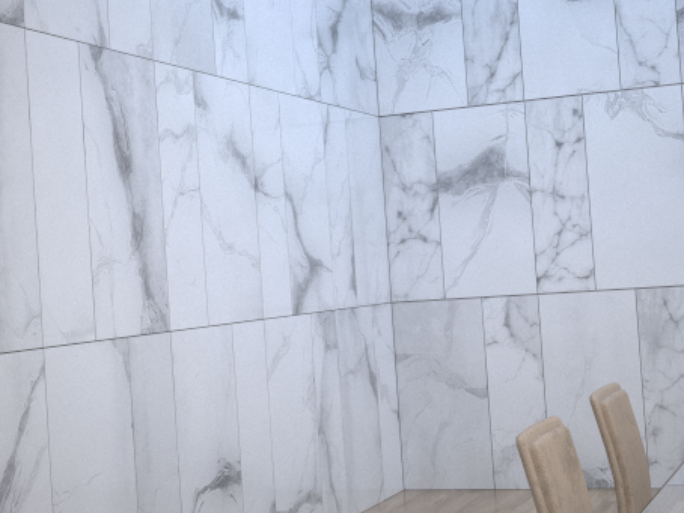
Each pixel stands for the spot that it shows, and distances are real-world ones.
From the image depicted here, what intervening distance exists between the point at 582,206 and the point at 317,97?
185cm

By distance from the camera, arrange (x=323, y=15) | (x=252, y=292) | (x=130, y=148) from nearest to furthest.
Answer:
(x=130, y=148)
(x=252, y=292)
(x=323, y=15)

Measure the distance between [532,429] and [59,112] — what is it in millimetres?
2605

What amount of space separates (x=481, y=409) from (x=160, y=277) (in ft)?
10.7

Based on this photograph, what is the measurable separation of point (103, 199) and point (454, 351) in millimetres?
3652

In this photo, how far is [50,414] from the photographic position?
523cm

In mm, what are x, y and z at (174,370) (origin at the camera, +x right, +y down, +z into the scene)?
(-768, 523, 6145)

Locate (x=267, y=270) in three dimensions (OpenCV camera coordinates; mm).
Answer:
(-397, 72, 7153)

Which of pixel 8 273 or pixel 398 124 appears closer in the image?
pixel 8 273

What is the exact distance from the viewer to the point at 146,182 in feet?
19.8

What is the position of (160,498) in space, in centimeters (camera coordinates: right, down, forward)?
(-80, 107, 596)

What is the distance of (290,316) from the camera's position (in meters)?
7.38

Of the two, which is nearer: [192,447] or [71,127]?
[71,127]

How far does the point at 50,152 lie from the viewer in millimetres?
5340

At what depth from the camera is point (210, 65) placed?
6685 millimetres

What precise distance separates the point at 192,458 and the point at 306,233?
6.05ft

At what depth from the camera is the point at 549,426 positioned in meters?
3.88

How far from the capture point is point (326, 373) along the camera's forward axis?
25.6 feet

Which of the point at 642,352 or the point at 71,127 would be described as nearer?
the point at 71,127

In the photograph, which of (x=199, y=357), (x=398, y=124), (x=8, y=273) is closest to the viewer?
(x=8, y=273)

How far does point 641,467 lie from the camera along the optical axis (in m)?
4.75

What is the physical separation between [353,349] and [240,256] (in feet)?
5.25

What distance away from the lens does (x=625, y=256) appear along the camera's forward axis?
328 inches
